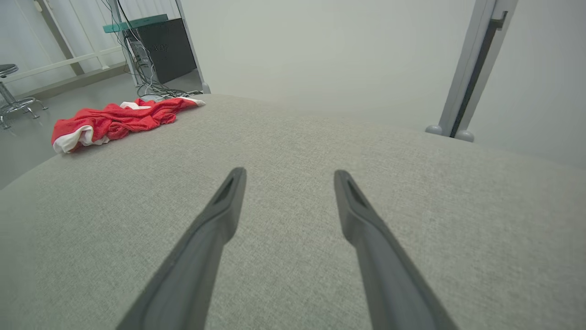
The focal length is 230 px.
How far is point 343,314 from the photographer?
0.148 meters

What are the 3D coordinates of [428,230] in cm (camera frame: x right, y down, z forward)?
(11.8, 6.0, 19.1)

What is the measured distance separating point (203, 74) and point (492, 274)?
114.3 centimetres

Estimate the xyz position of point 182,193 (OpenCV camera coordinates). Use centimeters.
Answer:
(-12.7, 3.7, 25.9)

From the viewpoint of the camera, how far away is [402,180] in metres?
0.244

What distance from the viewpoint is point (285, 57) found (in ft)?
2.380

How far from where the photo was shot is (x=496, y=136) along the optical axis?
50.5 cm

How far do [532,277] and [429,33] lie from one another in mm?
504

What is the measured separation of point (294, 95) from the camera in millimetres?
785

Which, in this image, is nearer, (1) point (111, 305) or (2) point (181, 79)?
(1) point (111, 305)

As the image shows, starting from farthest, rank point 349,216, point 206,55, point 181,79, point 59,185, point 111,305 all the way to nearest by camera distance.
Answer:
point 181,79 > point 206,55 > point 59,185 > point 111,305 > point 349,216

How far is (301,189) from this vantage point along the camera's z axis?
244 mm

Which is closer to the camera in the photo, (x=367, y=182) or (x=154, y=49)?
(x=367, y=182)

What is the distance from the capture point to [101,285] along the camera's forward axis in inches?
7.37

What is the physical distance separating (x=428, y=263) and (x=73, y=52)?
3150 mm

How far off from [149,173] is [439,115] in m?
0.627

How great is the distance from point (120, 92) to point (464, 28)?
8.027ft

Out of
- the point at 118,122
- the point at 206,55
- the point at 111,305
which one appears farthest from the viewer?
the point at 206,55

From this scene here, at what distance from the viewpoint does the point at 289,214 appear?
219 mm

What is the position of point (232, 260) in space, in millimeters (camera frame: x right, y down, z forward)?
(-50, 84, 188)

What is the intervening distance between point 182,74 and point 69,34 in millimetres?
1189

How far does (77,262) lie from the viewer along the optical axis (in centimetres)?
20.8

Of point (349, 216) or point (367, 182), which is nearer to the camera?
point (349, 216)
